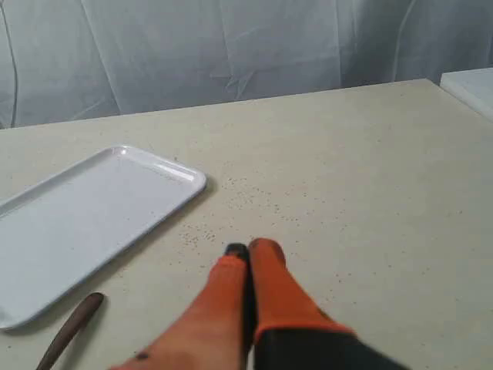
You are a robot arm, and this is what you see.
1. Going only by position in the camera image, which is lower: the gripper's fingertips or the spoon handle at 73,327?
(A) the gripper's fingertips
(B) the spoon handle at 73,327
(B)
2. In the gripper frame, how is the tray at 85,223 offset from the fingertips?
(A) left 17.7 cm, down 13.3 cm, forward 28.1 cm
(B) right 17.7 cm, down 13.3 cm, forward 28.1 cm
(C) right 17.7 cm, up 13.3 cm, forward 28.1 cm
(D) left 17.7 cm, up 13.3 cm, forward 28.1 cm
(A)
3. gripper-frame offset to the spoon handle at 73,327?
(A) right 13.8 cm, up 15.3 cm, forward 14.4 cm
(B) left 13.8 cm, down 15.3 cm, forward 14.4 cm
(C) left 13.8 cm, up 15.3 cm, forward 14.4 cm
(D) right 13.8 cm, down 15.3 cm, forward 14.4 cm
(B)
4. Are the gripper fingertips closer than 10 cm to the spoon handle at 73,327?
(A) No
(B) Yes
(A)
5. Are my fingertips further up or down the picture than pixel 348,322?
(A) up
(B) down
(A)
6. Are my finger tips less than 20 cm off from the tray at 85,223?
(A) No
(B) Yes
(A)
